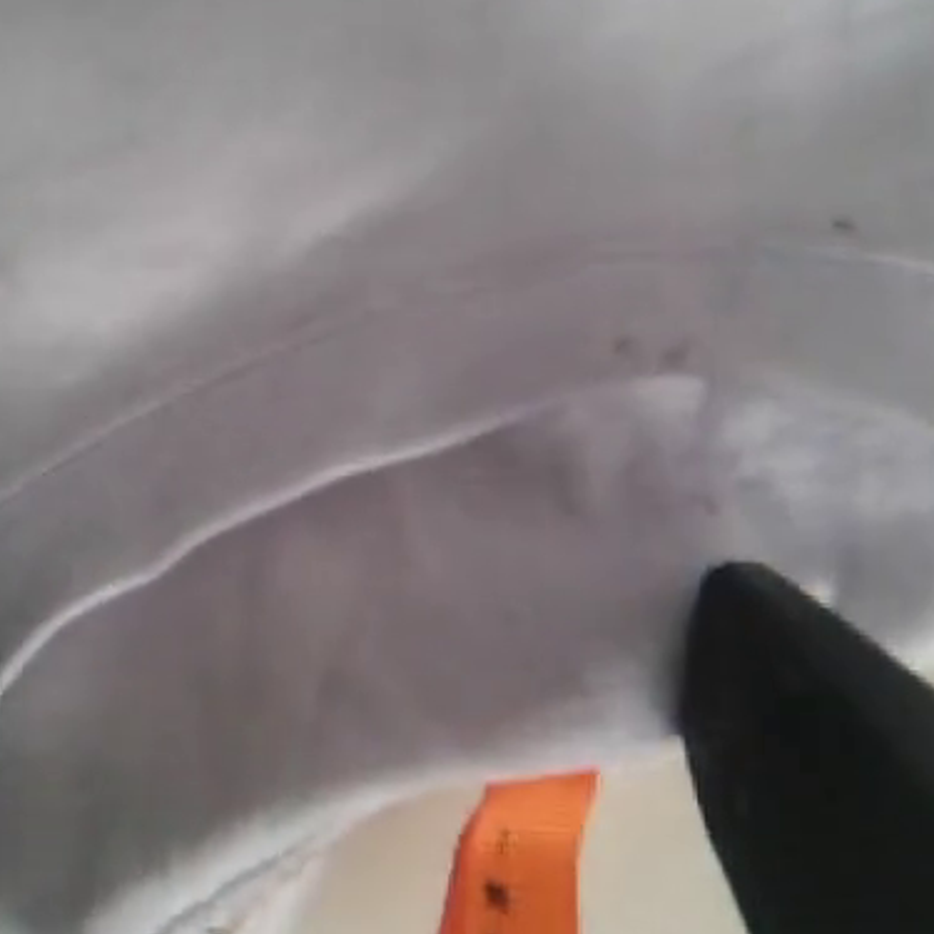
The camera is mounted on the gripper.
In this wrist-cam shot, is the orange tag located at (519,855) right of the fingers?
Yes.

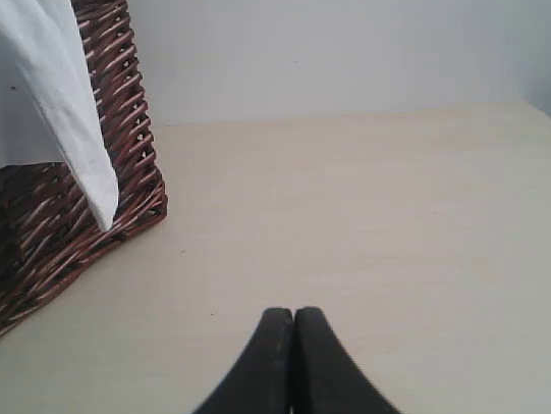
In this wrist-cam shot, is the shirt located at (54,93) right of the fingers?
No.

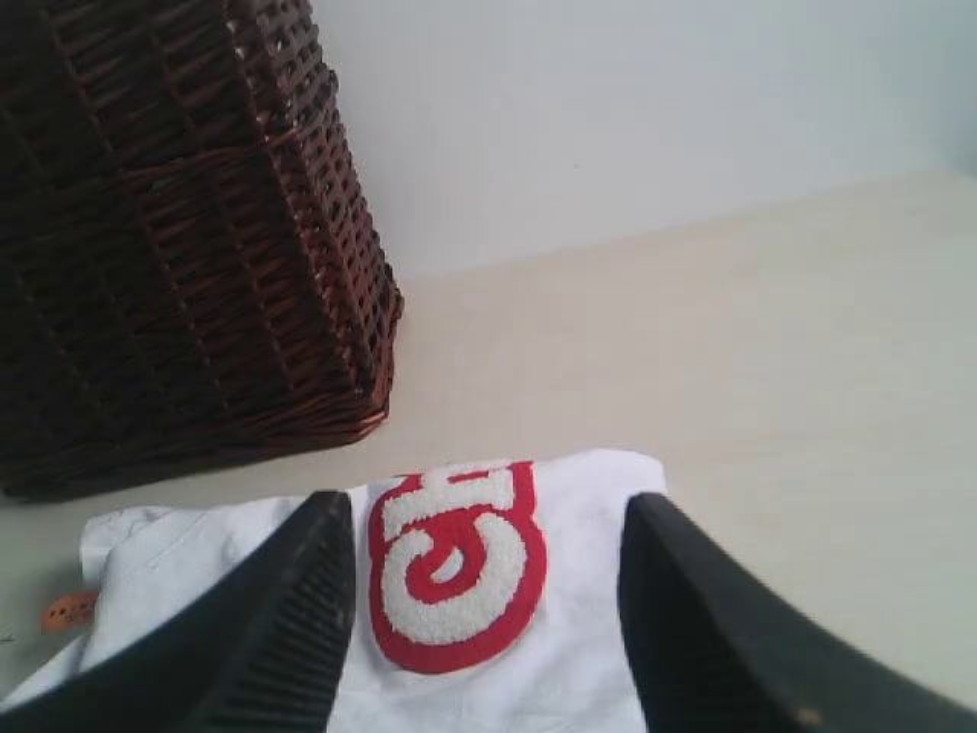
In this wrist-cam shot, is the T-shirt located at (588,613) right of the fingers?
Yes.

